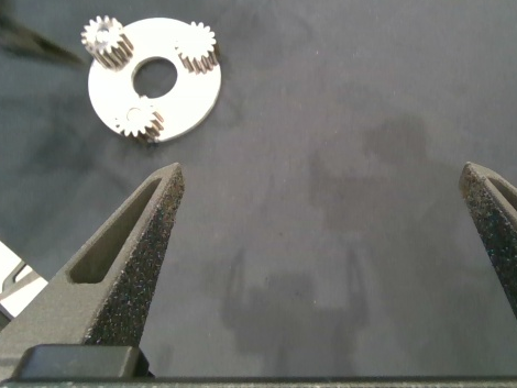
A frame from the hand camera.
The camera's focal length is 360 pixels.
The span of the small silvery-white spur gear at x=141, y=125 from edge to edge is 1.6 inches.
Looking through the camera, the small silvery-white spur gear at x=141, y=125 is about 13.7 inches away.
